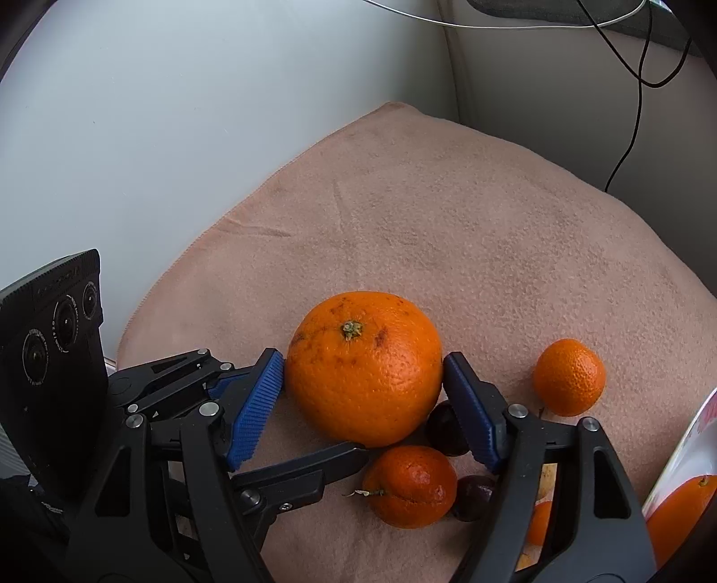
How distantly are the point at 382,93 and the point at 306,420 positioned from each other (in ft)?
1.120

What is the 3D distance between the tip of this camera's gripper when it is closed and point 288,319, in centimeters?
6.9

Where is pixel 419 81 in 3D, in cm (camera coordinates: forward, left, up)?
(29.5, -8.0, 27.4)

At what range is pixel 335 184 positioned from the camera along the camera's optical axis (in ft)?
0.766

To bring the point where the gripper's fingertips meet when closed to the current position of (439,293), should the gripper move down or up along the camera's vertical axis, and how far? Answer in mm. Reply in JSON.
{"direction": "up", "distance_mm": 31}

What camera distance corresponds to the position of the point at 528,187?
0.171 meters

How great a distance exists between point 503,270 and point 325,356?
4.53 inches

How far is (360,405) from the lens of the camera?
93 mm

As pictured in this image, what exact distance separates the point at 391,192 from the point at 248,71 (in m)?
0.175

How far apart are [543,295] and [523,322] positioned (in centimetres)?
2.2

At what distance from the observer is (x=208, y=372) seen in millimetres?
130

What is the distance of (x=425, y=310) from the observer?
0.503ft

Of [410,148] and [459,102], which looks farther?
[459,102]

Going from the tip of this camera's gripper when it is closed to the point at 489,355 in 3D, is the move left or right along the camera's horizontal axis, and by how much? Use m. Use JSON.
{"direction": "right", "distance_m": 0.066}

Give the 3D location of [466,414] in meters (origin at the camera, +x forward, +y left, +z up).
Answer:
(0.083, -0.037, -0.045)

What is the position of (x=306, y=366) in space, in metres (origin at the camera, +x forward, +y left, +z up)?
(0.103, 0.021, -0.032)

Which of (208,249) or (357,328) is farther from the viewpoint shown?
(208,249)

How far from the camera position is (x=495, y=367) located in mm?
125

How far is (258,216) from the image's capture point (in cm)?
24.3

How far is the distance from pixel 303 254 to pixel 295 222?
3.9 cm

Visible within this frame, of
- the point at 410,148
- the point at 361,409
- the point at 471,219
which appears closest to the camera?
the point at 361,409

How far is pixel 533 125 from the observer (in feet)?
0.890

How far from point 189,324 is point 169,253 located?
8.7cm

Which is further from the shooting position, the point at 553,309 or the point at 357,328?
the point at 553,309

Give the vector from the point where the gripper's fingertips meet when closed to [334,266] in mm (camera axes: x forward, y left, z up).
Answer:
(60, 18, 48)

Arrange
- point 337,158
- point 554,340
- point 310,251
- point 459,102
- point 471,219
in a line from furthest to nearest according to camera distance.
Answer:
point 459,102
point 337,158
point 310,251
point 471,219
point 554,340

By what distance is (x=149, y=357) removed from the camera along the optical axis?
202 mm
